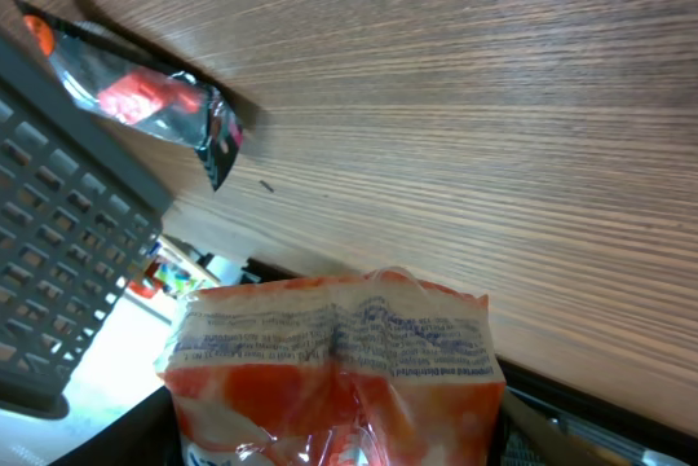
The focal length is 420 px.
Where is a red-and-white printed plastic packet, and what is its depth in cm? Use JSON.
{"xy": [334, 369], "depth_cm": 7.2}
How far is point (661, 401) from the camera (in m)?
0.25
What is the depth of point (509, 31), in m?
0.11
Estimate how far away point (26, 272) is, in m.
0.41
